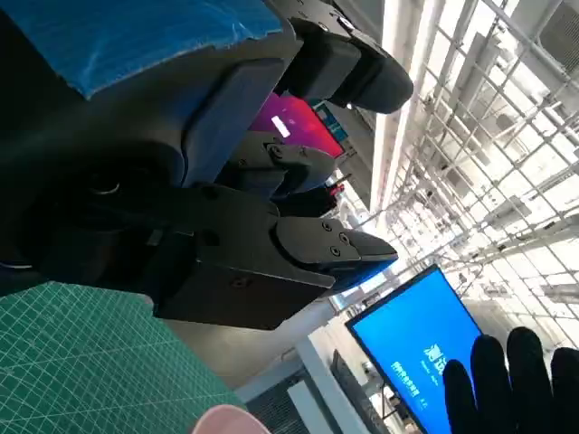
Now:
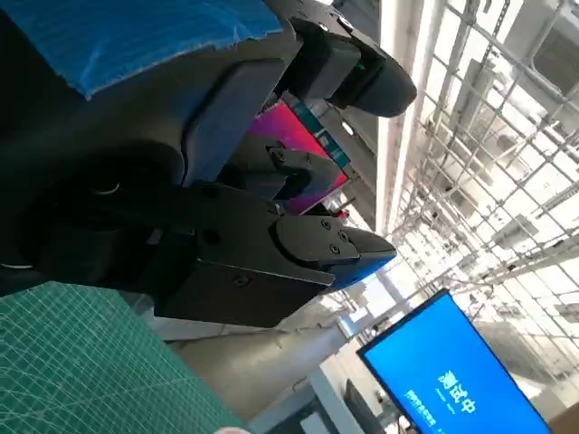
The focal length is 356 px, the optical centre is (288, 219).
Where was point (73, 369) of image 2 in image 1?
[47, 326]
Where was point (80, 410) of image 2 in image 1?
[54, 367]
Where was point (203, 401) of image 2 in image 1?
[186, 365]
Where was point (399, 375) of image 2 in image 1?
[386, 347]
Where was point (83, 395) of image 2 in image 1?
[57, 353]
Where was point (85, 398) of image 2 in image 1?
[59, 356]
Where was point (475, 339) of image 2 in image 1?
[463, 315]
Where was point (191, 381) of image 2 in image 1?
[175, 344]
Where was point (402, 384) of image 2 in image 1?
[388, 356]
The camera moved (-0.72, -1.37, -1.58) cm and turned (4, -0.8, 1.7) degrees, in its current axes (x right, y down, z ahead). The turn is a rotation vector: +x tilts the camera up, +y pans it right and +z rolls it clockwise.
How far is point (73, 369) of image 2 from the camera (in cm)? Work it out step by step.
Match in image 1: (47, 326)
Lens distortion: small
Corrected for the turn = (47, 326) rotated by (-4, 0.8, -1.7) degrees = (52, 360)
Disparity in x = 52 − 73 = -21 px
Pixels from centre = 52 − 288 = -236 px
Depth = (focal length × move right − pixels from centre × move ahead) / disparity = (356 × (-0.72) − (-236) × (-1.58)) / (-21) = (-256.32 − 372.88) / (-21) = -629.2 / (-21) = 30.0 cm
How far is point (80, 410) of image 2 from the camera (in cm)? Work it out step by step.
Match in image 1: (54, 367)
Lens distortion: small
Corrected for the turn = (54, 367) rotated by (-4, 0.8, -1.7) degrees = (58, 403)
Disparity in x = 58 − 80 = -22 px
Pixels from centre = 58 − 288 = -230 px
Depth = (focal length × move right − pixels from centre × move ahead) / disparity = (356 × (-0.72) − (-230) × (-1.58)) / (-22) = (-256.32 − 363.4) / (-22) = -619.72 / (-22) = 28.2 cm
